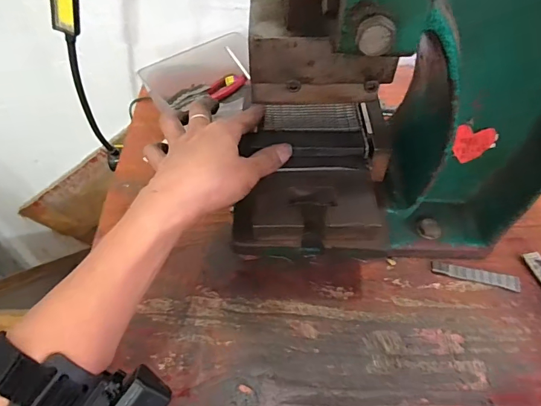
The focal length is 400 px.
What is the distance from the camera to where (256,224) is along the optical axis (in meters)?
0.32

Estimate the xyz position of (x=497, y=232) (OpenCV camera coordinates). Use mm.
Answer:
(221, 29, 389)

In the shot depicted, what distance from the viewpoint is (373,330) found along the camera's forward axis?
367 millimetres

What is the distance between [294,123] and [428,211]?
0.18 meters

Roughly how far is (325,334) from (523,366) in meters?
0.17

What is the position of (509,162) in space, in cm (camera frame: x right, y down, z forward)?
(22.5, -3.8, 37.9)

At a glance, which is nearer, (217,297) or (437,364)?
(437,364)

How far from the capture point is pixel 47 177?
84.7 centimetres

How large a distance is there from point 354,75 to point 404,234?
188mm

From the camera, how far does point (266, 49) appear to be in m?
0.27

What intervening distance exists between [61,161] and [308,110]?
0.66 metres

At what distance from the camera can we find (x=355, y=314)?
1.235ft

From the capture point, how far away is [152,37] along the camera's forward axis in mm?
619

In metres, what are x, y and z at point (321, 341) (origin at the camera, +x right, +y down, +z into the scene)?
(0.046, 0.126, 0.361)

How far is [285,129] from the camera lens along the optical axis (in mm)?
350

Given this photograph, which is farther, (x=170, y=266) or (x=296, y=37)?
(x=170, y=266)

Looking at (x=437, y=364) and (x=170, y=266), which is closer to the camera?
(x=437, y=364)

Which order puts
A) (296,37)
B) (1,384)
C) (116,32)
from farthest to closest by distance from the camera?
(116,32) → (296,37) → (1,384)

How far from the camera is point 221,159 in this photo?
0.915 feet

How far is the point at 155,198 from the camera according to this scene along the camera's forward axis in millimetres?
253

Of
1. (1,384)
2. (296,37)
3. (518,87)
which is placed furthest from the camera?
(518,87)

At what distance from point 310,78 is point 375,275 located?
0.700 feet

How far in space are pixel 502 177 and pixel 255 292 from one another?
0.26 meters
